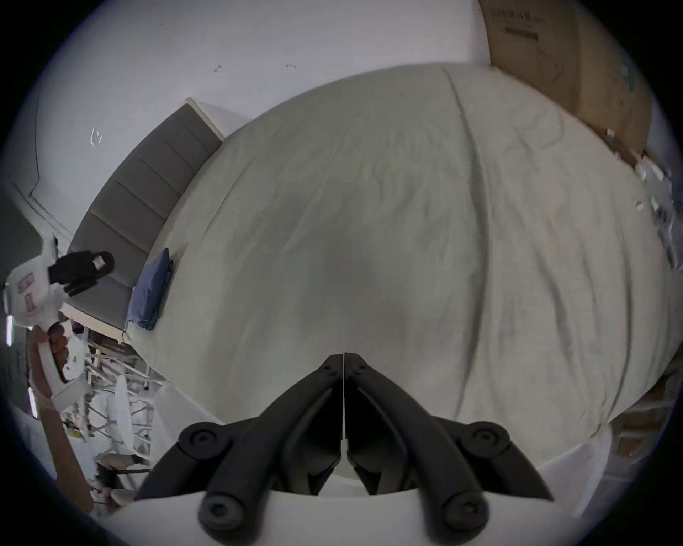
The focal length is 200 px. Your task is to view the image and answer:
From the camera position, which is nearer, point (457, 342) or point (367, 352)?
point (457, 342)

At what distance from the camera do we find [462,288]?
0.494 feet

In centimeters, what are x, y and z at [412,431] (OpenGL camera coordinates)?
(2.1, -4.7, -4.6)

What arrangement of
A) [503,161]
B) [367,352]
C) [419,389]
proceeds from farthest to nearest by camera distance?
[503,161]
[367,352]
[419,389]

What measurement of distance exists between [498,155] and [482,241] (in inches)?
6.18

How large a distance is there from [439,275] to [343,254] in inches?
3.85

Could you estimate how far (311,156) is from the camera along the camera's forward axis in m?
0.325

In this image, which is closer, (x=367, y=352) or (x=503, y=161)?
(x=367, y=352)

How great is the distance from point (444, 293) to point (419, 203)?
10.4 centimetres

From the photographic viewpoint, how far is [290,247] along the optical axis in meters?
0.241

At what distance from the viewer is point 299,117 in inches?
19.10

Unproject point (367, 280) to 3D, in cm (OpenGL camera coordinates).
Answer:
(2.4, -0.6, -18.7)

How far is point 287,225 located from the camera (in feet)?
0.861

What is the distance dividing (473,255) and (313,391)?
0.168 metres

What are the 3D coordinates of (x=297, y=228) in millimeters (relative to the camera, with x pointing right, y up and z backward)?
(-57, 58, -252)

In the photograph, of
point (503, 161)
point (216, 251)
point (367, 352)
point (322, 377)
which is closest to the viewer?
point (322, 377)

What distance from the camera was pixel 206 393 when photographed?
192 mm

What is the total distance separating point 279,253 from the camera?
0.244 meters

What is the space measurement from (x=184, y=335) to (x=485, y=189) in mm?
463

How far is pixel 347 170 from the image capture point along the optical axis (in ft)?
0.880

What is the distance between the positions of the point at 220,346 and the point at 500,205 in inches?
14.41

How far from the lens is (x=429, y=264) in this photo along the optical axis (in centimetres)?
17.1
